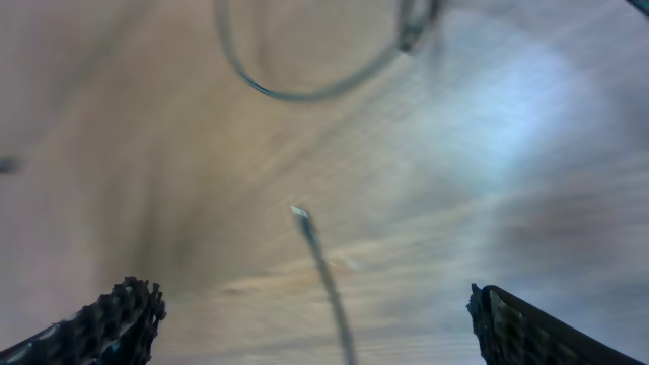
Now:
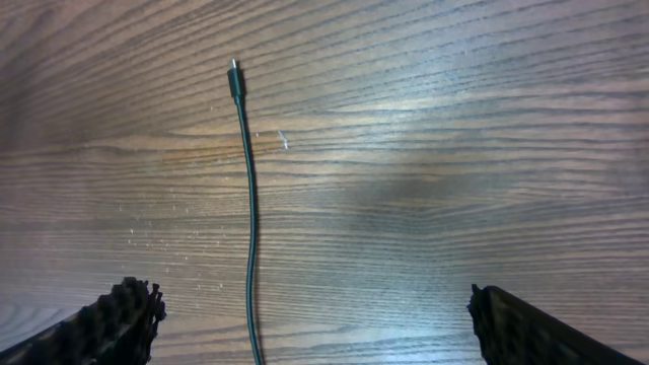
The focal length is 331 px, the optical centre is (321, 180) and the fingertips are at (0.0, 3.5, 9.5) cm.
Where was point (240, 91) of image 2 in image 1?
[307, 229]
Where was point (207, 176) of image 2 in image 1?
[299, 304]
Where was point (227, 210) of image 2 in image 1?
[319, 330]
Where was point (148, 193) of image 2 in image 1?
[257, 323]
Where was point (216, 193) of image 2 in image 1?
[308, 317]
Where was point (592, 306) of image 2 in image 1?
out of view
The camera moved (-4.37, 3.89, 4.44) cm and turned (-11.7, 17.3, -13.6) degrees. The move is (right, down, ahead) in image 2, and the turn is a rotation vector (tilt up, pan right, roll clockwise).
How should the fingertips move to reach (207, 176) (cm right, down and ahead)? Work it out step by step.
Match in image 1: (299, 304)
Lens distortion: small
Without the rotation = (299, 304) rotated by (11.7, -17.3, 13.6) degrees = (176, 217)
Parallax in y = 217 - 176 = 41 px
Pixels from centre = 217 - 180 = 37 px
Depth = (focal length * move down - pixels from centre * move ahead) / parallax = (331 * 3.89 - 37 * 4.44) / 41 = (1287.59 - 164.28) / 41 = 1123.31 / 41 = 27.4 cm
Right of the camera = (x - centre x) * depth / focal length = (207 - 321) * 27.4 / 331 = -9.4 cm
Down from the camera = (y - centre y) * depth / focal length = (176 - 180) * 27.4 / 331 = -0.3 cm
From the fingertips = (right, down, depth) - fingertips = (-9.4, -0.3, 27.4) - (0.0, 3.5, 9.5) = (-9.4, -3.8, 17.9) cm
Between the fingers? no
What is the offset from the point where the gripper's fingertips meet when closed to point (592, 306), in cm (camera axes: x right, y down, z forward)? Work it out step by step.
Match in image 1: out of view, so can't triangulate
Depth ~ 20.4 cm
Right of the camera ~ 17.0 cm
Down from the camera ~ 7.9 cm
From the fingertips = (right, down, depth) - fingertips = (17.0, 7.9, 20.4) - (0.0, 3.5, 9.5) = (17.0, 4.4, 10.9) cm
Between the fingers? no
